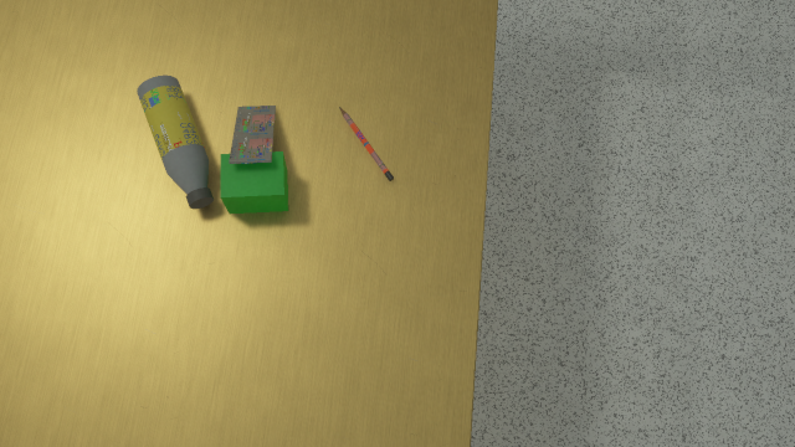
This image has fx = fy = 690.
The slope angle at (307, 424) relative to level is 0°.
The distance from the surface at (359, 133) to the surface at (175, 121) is 0.227 m.
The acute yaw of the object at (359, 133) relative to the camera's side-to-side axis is 55°.
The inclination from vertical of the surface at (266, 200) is 2°.
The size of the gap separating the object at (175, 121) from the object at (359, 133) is 0.180 m.
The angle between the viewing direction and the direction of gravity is 17°.
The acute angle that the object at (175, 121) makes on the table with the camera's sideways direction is 66°.
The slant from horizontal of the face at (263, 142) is 36°.
